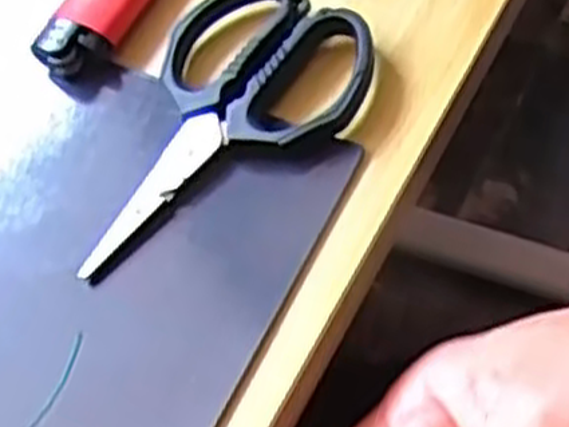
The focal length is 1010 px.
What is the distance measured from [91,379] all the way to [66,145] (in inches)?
2.80

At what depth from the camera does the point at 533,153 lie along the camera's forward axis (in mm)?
1272

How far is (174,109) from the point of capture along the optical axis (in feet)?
0.949

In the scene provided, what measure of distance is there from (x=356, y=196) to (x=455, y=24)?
63mm

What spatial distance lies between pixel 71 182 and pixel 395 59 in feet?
0.319

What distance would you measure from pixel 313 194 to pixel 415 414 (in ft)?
0.208

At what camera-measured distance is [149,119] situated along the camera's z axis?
29.3 centimetres

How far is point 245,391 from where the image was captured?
0.255 metres

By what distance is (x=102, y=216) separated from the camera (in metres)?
0.283

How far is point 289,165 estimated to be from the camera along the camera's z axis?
0.913 feet

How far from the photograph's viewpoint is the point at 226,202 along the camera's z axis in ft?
0.910

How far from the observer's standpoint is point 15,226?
0.287 meters

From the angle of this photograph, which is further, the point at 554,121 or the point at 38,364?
the point at 554,121

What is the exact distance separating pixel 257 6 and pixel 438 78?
60mm

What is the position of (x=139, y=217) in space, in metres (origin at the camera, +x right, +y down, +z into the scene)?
(-0.038, 0.001, 0.278)

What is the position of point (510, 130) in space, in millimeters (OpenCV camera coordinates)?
(293, -107, 1288)

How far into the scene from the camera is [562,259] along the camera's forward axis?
3.591 feet

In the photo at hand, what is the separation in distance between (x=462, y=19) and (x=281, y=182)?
74mm

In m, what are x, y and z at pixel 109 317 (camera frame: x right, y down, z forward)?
(-0.044, 0.026, 0.268)
